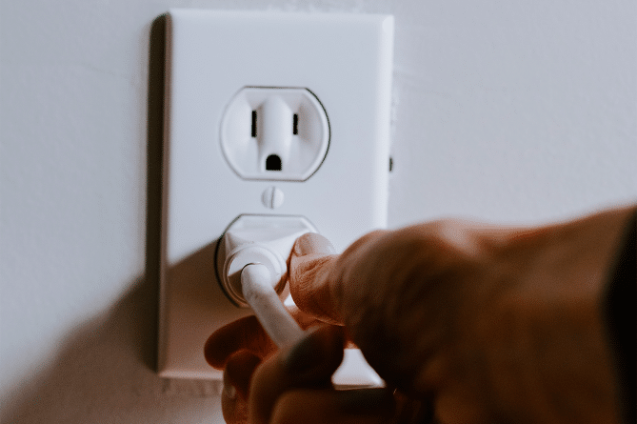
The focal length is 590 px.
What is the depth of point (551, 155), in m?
0.198
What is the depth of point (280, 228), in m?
0.187
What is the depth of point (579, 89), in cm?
19.6
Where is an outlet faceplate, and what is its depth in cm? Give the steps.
Position in the image: (230, 195)
Endpoints: (159, 370), (328, 15)
Apparent size = √((328 − 159)² + (370 − 15)²) = 393 px
Real size ≈ 12.5 cm
Depth = focal length × real size / apparent size = 590 × 12.5 / 393 = 18.8 cm
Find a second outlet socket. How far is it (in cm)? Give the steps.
Position in the image: (275, 133)
Endpoints: (221, 131), (328, 135)
Apparent size = √((328 − 221)² + (135 − 131)²) = 107 px
Real size ≈ 3.4 cm
Depth = focal length × real size / apparent size = 590 × 3.4 / 107 = 18.7 cm
